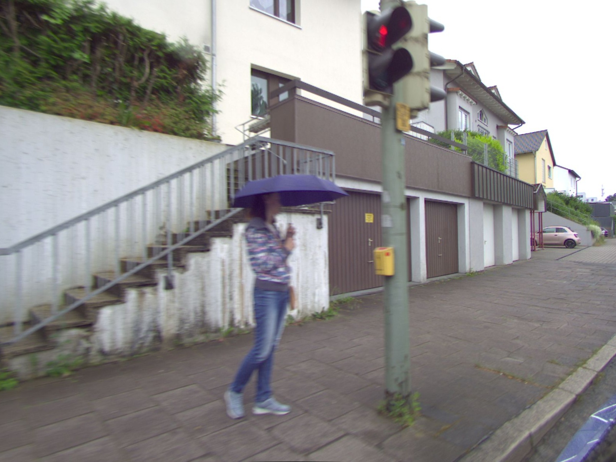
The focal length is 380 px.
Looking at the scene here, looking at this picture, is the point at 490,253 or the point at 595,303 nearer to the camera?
the point at 595,303

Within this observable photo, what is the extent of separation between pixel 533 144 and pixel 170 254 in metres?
44.0

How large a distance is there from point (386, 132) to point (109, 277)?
3492 millimetres

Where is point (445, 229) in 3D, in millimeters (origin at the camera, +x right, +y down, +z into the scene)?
(4155, -52, 11672)

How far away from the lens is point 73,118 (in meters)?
4.73

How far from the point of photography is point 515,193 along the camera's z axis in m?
15.8

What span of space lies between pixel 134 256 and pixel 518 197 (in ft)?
51.4

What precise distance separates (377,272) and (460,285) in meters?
2.08

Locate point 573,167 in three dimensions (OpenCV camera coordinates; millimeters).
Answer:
(37903, -8735, 55805)

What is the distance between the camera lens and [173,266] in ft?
14.2

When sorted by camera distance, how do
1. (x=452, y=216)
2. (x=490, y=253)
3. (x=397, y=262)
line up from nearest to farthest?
(x=397, y=262) < (x=452, y=216) < (x=490, y=253)

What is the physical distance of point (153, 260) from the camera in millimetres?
4544

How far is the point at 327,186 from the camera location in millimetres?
2634

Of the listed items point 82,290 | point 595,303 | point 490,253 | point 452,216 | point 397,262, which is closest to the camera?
point 82,290

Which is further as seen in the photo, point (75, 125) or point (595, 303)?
point (595, 303)

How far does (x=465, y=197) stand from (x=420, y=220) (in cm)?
293

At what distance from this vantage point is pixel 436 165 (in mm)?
10496

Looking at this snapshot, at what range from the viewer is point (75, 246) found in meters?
4.74

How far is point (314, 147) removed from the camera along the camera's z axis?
577 centimetres

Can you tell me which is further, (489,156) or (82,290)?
(489,156)

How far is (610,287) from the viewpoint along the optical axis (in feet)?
30.7

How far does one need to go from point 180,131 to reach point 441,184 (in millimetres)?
7483

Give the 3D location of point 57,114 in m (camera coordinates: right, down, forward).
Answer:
(-3.28, -1.48, 4.91)
